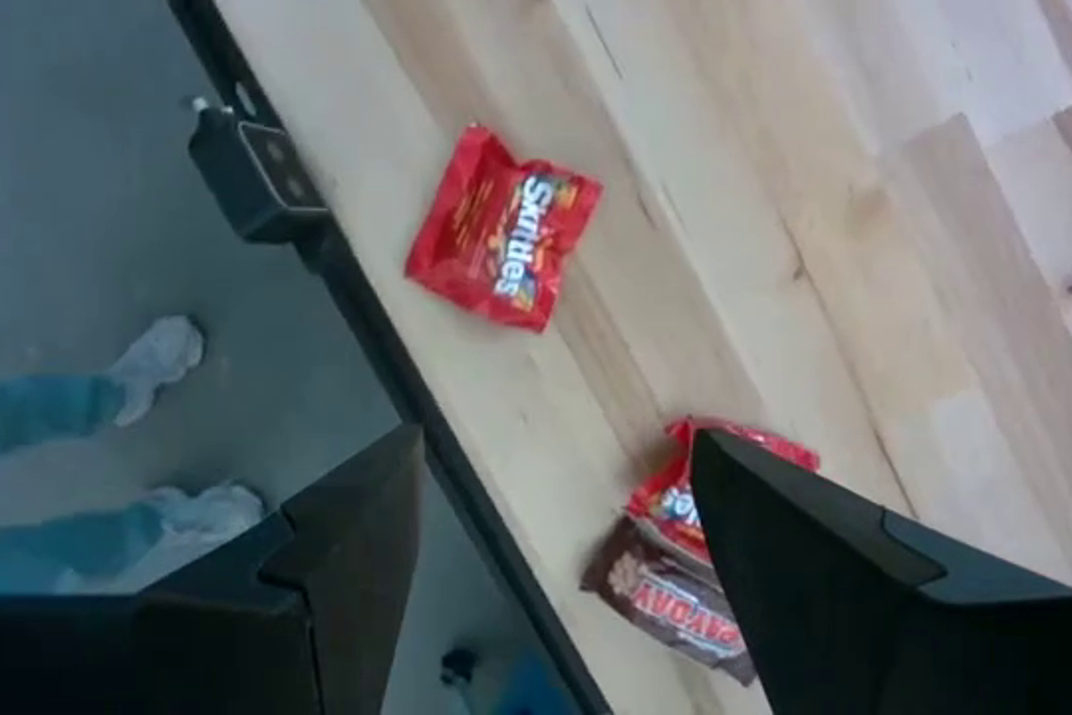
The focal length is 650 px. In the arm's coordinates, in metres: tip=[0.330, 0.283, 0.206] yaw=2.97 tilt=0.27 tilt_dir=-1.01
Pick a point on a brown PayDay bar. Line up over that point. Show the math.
Brown PayDay bar: pixel (640, 576)
Where the gripper would land: (617, 326)
Error right in the image ≈ 0.014 m
Error up in the image ≈ -0.116 m
Image right, in the arm's axes = (cos(yaw), sin(yaw)) = (cos(2.97), sin(2.97)) = (-0.985, 0.171)
Image up, in the arm's axes = (-sin(yaw), cos(yaw)) = (-0.171, -0.985)
Move = error right * image right + error up * image up = 0.014 * (-0.985, 0.171) + (-0.116) * (-0.171, -0.985) = (0.006, 0.117) m
Target = tip + move = (0.330, 0.283) + (0.006, 0.117) = (0.336, 0.400) m
Distance to move = sqrt(0.006^2 + 0.117^2) = 0.117 m
Already lined up (within 0.02 m)? 0.117 >= 0.02, so no
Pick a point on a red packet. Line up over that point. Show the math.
Red packet: pixel (511, 209)
Where the gripper would land: (617, 326)
Error right in the image ≈ -0.048 m
Error up in the image ≈ 0.055 m
Image right, in the arm's axes = (cos(yaw), sin(yaw)) = (cos(2.97), sin(2.97)) = (-0.985, 0.171)
Image up, in the arm's axes = (-sin(yaw), cos(yaw)) = (-0.171, -0.985)
Move = error right * image right + error up * image up = -0.048 * (-0.985, 0.171) + 0.055 * (-0.171, -0.985) = (0.038, -0.062) m
Target = tip + move = (0.330, 0.283) + (0.038, -0.062) = (0.368, 0.221) m
Distance to move = sqrt(0.038^2 + (-0.062)^2) = 0.073 m
Already lined up (within 0.02 m)? 0.073 >= 0.02, so no
